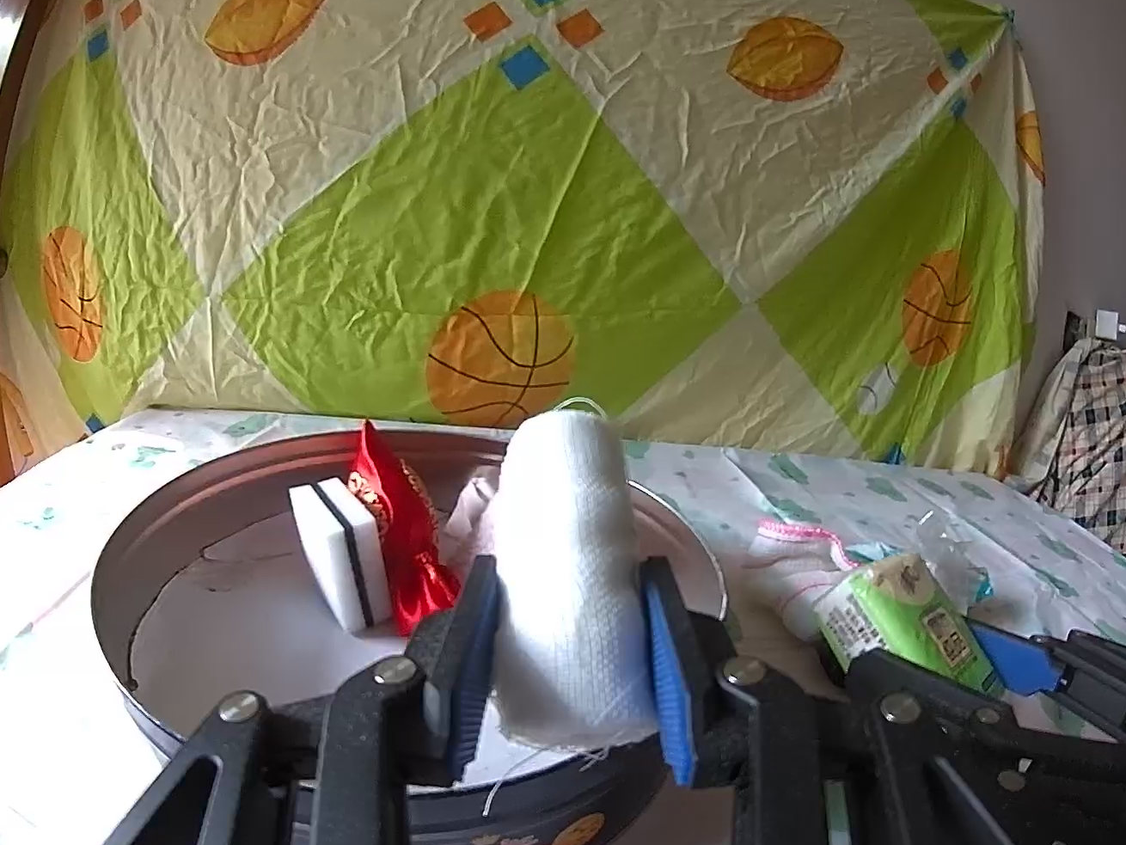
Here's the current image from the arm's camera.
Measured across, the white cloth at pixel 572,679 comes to 29 millimetres.
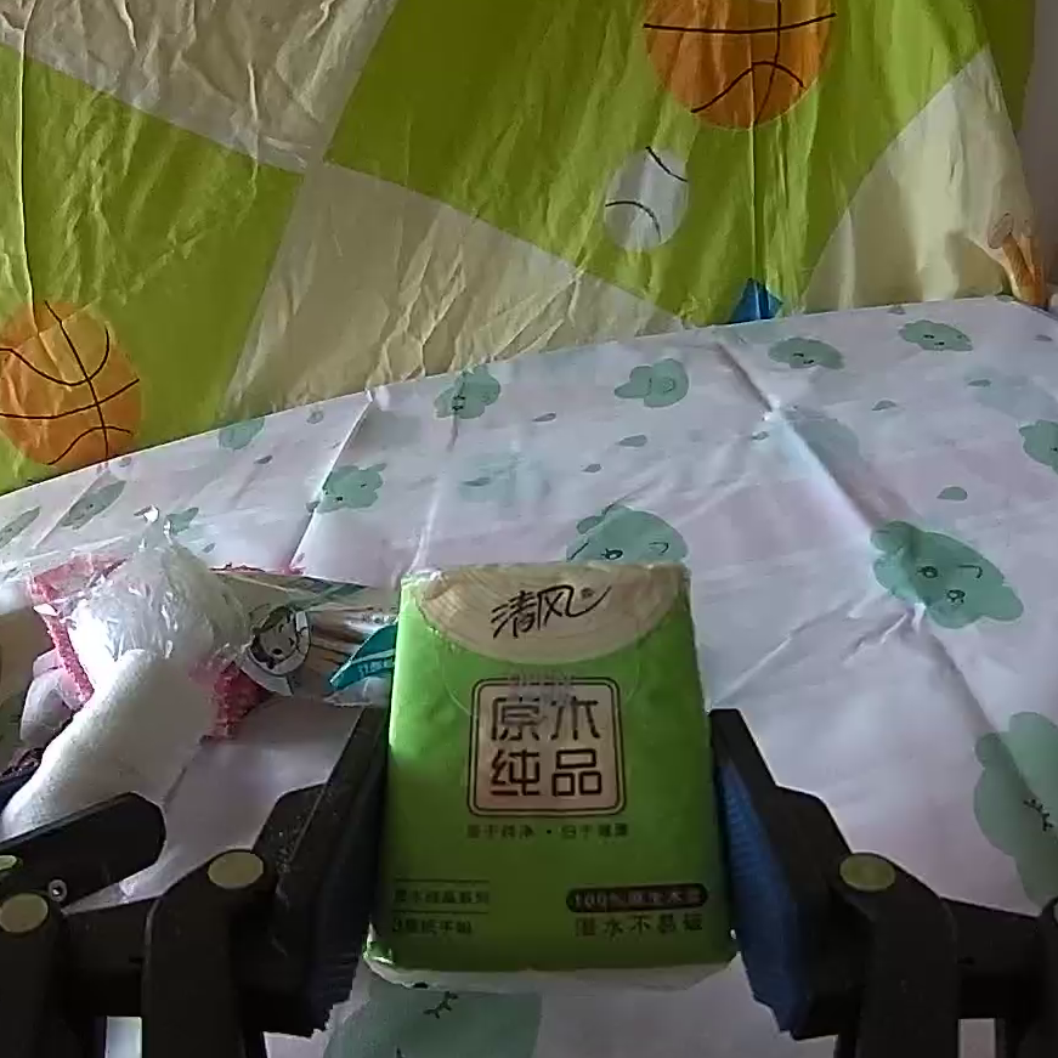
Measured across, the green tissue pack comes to 47 millimetres.
